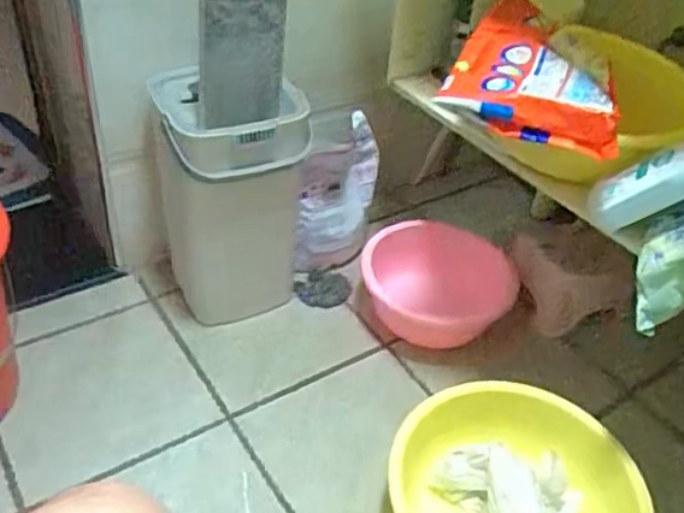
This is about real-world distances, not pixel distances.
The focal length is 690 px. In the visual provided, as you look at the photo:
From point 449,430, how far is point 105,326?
0.590 meters

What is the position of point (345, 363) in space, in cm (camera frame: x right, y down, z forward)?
(0.5, 17.8, 115.9)

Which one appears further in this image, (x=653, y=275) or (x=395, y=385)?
(x=395, y=385)

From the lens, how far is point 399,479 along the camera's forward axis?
0.951m

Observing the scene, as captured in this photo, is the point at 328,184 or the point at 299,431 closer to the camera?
the point at 299,431

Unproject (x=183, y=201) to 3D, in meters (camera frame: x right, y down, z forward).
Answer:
(-0.287, -0.099, 1.264)

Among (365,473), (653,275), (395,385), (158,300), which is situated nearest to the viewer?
(653,275)

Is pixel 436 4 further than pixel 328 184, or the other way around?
pixel 328 184

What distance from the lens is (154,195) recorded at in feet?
4.086

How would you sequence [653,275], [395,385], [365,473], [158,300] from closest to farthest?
[653,275]
[365,473]
[395,385]
[158,300]

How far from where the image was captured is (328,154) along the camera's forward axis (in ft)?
3.938

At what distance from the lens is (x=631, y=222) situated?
2.699 ft

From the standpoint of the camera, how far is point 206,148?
97.2 centimetres

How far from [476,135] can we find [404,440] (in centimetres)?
45.0

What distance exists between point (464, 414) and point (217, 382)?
39.3cm

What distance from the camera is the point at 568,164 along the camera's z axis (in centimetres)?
100.9

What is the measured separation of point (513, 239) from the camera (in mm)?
1256

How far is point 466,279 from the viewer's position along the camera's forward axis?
1285 mm

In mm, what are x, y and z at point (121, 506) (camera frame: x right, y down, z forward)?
(-124, 140, 392)

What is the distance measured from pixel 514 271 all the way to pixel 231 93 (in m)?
0.603

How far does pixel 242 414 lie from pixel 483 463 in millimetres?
366

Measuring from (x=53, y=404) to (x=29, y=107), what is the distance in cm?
82.6

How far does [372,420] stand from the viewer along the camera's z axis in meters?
1.050
